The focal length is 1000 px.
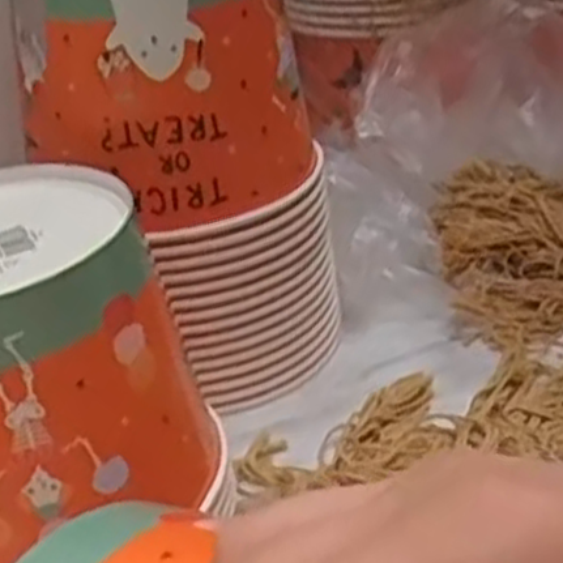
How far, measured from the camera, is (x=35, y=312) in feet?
1.229

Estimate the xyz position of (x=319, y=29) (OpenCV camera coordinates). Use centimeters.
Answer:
(2.6, -17.4, 70.2)

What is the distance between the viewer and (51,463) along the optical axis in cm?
38.4

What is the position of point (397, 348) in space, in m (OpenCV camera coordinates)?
(0.069, 0.039, 0.590)

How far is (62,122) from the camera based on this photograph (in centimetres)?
49.0

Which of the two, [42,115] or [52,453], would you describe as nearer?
[52,453]

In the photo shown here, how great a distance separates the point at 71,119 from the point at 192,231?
0.260ft

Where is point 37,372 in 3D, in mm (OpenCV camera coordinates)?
(-91, 34, 372)

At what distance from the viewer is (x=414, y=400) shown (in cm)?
53.6

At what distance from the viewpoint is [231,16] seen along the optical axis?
0.479 meters

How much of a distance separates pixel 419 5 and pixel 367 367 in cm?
26.2

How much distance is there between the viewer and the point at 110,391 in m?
0.393

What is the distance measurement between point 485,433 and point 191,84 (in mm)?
211

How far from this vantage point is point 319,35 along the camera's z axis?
70.4 centimetres

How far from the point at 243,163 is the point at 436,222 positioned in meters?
0.184

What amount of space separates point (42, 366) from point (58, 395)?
14 millimetres

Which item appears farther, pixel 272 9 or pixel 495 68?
pixel 495 68

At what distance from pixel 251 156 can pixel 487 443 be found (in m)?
0.184

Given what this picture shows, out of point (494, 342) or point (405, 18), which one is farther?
point (405, 18)

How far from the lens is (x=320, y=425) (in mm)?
532

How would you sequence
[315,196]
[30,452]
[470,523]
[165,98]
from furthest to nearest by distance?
[315,196] → [165,98] → [30,452] → [470,523]

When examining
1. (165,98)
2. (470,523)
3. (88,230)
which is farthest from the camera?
(165,98)

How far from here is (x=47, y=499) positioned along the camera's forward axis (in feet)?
1.274
